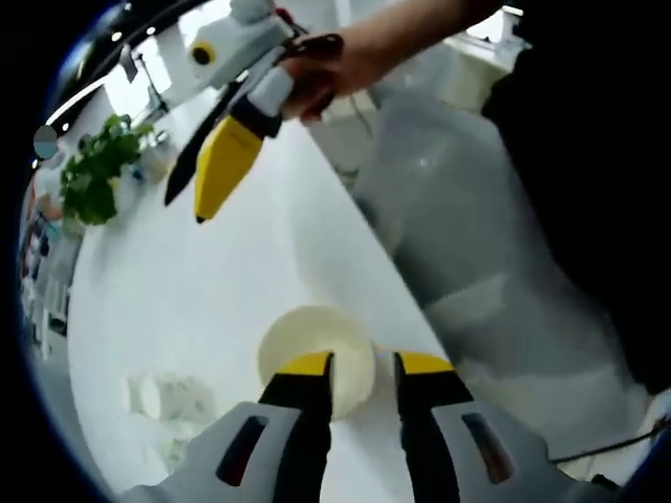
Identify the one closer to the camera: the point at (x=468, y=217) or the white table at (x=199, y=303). Should be the point at (x=468, y=217).
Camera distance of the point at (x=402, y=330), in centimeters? 21.8cm or so.
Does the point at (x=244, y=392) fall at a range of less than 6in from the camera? no
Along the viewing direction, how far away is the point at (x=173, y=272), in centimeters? 26.7cm.
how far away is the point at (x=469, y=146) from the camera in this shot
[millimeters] Approximately 177mm.
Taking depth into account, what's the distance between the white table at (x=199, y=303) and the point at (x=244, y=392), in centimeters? Approximately 13.5cm.
